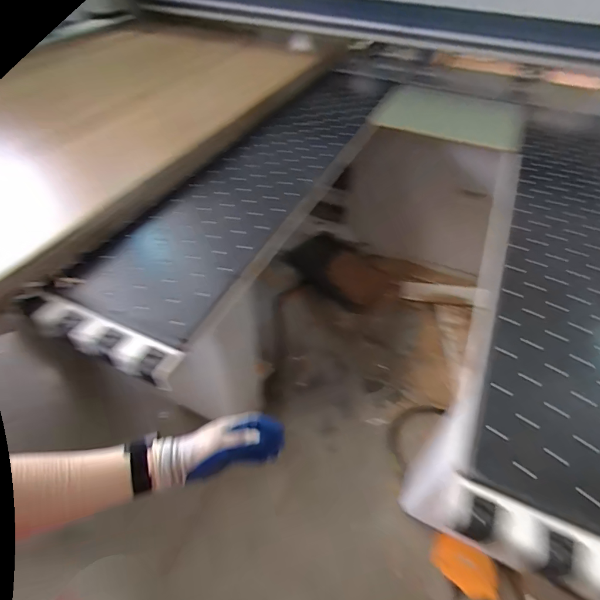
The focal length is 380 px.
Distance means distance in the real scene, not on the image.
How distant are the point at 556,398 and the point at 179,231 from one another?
0.981 m

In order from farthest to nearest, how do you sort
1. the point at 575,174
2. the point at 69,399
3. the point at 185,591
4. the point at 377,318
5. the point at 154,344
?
the point at 377,318 → the point at 69,399 → the point at 185,591 → the point at 575,174 → the point at 154,344

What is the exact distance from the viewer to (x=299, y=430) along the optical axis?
5.890ft

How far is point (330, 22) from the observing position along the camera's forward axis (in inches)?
80.68

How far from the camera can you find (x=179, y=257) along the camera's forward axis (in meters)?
0.998

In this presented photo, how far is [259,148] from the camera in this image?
141.7 cm

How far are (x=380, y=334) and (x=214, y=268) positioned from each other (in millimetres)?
1333

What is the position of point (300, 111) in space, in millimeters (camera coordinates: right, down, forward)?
(1, -823, 1637)

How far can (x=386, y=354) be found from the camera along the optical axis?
2.010m

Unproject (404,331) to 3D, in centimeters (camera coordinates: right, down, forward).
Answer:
(58.0, 17.8, 208.8)

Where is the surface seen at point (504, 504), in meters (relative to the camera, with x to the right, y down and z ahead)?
(0.327, 0.327, 0.599)

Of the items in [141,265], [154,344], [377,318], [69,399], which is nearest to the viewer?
[154,344]

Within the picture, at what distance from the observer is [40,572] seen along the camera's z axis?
1294 mm

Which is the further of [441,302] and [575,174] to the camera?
[441,302]

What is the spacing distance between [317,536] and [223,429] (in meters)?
1.411

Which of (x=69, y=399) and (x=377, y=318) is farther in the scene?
(x=377, y=318)

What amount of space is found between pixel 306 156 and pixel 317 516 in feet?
5.075

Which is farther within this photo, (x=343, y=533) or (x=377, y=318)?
(x=377, y=318)

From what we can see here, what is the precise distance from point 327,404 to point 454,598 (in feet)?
2.751

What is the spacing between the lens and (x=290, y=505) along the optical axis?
173.0 centimetres

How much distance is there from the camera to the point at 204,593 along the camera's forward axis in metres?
1.595

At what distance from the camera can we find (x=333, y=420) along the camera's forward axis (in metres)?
1.786

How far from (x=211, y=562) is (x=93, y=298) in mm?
1401
